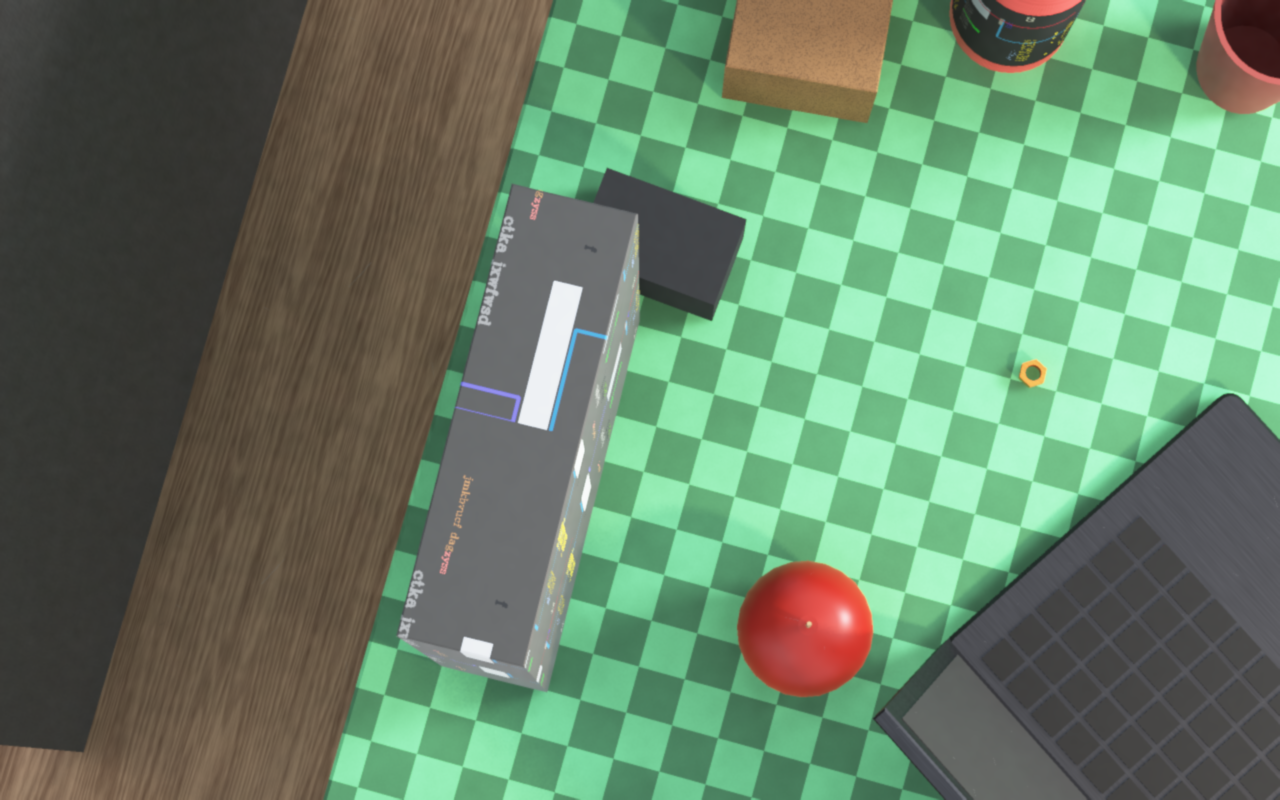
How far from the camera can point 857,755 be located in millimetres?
1585

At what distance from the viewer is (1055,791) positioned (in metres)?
1.525

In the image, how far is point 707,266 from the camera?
156.4 cm

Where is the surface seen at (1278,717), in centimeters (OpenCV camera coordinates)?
(32.7, 16.3, 157.5)

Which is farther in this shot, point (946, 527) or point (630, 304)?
point (946, 527)

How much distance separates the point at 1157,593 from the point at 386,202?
3.696ft

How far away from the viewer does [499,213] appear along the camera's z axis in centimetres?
162.2

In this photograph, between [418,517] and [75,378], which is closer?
[418,517]

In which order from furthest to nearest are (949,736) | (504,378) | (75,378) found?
(75,378)
(949,736)
(504,378)

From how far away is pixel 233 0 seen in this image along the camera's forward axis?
2287mm

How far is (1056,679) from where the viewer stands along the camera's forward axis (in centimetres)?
157.6

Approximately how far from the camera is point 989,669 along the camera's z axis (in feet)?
5.178

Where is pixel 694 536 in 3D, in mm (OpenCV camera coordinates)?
(28, 71, 1599)

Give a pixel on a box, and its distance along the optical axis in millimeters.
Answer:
(527, 440), 1308 millimeters

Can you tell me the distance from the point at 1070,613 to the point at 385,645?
35.4 cm

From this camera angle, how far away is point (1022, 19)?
1522mm

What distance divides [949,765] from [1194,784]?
21.1 centimetres

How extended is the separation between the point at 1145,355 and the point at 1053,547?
0.115 meters
